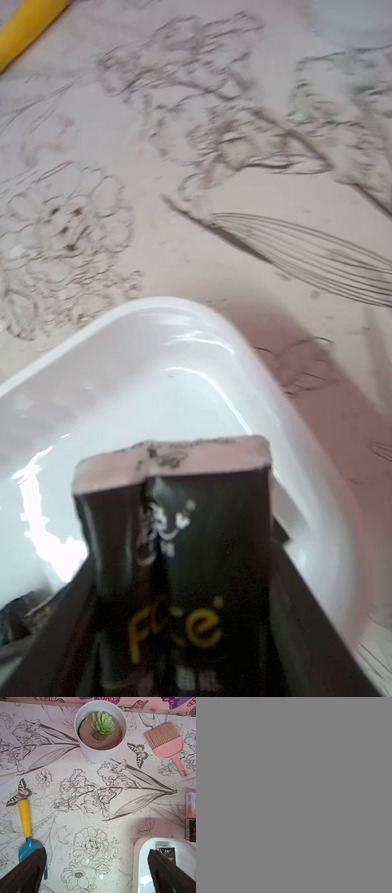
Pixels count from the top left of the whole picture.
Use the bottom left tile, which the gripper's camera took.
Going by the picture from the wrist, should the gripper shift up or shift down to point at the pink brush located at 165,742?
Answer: up
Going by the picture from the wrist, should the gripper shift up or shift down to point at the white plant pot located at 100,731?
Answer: up
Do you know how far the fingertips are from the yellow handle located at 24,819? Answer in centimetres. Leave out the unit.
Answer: 30
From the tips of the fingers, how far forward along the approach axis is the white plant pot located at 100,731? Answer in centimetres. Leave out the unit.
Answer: 23
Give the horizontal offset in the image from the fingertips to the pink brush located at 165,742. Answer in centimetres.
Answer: 24 to the right
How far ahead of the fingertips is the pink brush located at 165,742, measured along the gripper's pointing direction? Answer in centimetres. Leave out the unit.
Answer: 36
